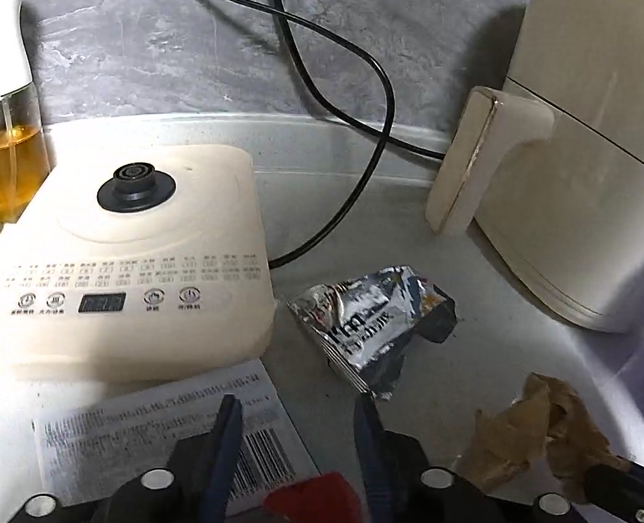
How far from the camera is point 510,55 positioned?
0.333m

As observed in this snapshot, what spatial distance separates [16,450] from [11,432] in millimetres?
11

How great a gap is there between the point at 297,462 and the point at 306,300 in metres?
0.090

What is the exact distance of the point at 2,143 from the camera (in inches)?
8.60

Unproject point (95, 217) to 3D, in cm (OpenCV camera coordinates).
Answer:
(-14.3, -3.2, 22.4)

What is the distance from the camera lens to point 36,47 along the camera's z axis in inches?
9.39

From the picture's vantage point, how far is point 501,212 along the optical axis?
11.56 inches

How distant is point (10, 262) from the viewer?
0.181 meters

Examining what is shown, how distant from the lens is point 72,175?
261 mm

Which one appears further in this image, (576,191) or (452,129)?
(452,129)

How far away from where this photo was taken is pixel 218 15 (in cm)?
27.1

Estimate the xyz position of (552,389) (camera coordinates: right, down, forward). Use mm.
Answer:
(100, 51, 143)

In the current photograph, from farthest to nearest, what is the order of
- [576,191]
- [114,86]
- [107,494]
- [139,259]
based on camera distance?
[114,86] > [576,191] > [139,259] > [107,494]

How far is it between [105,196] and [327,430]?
8.06 inches

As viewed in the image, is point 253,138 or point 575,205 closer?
point 575,205

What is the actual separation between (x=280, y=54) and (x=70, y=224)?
8.45 inches

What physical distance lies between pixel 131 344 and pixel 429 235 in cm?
24.0

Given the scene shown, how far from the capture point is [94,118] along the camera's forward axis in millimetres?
297

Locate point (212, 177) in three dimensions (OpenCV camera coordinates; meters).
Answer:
(-0.079, -0.062, 0.279)

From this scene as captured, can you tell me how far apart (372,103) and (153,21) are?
0.206 meters

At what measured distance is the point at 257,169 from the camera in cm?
35.1

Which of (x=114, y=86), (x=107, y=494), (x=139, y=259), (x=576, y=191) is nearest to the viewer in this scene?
(x=107, y=494)

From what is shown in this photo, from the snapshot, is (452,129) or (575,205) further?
(452,129)
